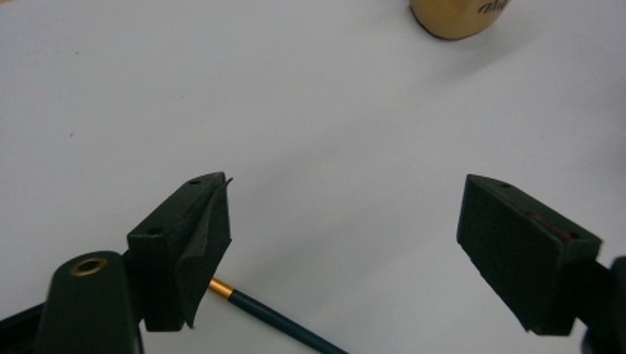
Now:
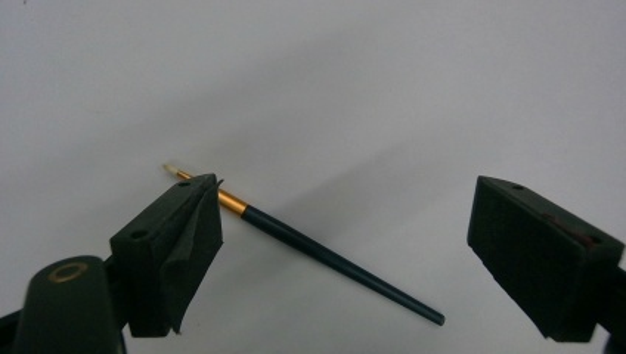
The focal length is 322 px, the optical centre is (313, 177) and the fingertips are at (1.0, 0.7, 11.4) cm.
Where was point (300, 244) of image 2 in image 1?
[280, 325]
